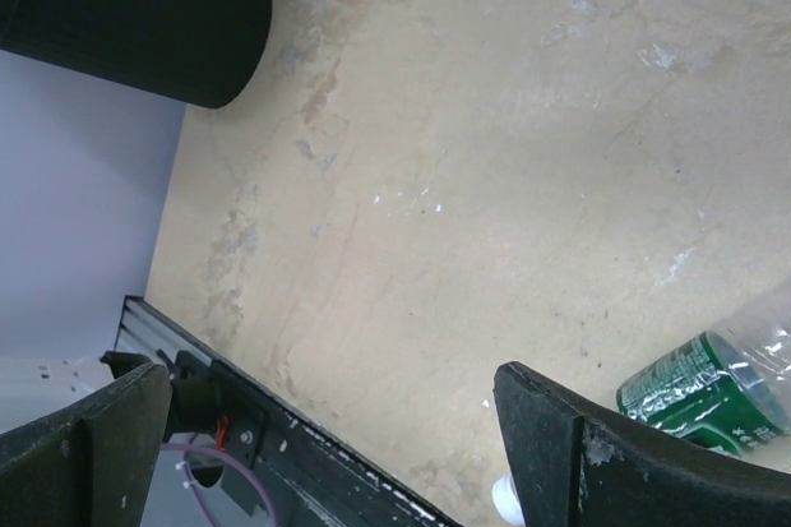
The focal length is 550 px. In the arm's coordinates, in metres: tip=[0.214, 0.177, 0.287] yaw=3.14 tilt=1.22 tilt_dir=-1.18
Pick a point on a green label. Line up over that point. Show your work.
Green label: at (681, 396)
Where the gripper would land: (627, 383)
Error right in the image ≈ 0.029 m
Error up in the image ≈ -0.007 m
Image right, in the arm's axes = (cos(yaw), sin(yaw)) = (cos(3.14), sin(3.14)) = (-1.000, 0.002)
Image up, in the arm's axes = (-sin(yaw), cos(yaw)) = (-0.002, -1.000)
Move = error right × image right + error up × image up = 0.029 × (-1.000, 0.002) + (-0.007) × (-0.002, -1.000) = (-0.029, 0.007) m
Goal = tip + move = (0.214, 0.177) + (-0.029, 0.007) = (0.185, 0.184) m
Length of the move = √((-0.029)² + 0.007²) = 0.030 m
Lined up already (within 0.02 m)? 0.030 ≥ 0.02, so no
